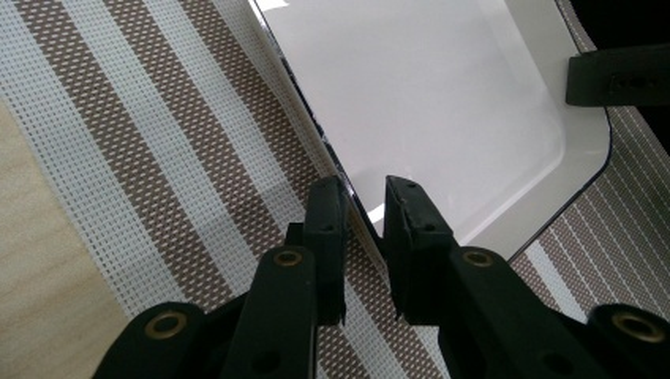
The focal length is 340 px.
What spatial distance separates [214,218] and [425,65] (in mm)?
111

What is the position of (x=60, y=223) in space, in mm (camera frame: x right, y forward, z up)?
(-74, 92, -9)

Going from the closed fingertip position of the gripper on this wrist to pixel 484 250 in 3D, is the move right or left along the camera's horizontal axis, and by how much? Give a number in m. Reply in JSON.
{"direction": "right", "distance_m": 0.022}

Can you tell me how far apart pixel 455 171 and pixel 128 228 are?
0.12m

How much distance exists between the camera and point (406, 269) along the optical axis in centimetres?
7.6

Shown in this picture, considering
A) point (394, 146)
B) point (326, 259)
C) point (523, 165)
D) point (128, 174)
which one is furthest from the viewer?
point (523, 165)

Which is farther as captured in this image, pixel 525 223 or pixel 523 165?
pixel 523 165

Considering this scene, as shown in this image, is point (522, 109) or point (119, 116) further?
point (522, 109)

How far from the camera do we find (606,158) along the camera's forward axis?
171 mm

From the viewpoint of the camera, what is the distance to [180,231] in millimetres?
102

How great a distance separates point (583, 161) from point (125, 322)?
0.689ft

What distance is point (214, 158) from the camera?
0.11m

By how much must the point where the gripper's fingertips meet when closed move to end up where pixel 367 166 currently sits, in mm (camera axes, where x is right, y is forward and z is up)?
(2, 6, 16)

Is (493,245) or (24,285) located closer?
(24,285)

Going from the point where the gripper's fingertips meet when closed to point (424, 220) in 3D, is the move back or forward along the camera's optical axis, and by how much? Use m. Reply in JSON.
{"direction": "back", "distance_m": 0.037}

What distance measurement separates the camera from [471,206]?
0.15m

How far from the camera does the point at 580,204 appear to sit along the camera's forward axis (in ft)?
0.58

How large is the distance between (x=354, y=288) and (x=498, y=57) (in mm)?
141

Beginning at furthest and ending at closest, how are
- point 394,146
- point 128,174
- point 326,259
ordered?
point 394,146 → point 128,174 → point 326,259

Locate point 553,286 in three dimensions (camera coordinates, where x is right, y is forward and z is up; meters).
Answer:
(0.099, 0.155, -0.044)

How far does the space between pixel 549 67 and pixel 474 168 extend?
7.8 cm

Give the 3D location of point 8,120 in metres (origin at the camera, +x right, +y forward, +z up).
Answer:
(-0.089, 0.093, 0.019)

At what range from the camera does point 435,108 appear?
149 millimetres

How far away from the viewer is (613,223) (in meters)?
0.18

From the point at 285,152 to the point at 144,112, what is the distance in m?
0.05

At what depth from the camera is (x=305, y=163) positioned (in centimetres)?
12.4

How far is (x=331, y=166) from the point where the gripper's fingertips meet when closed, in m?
0.02
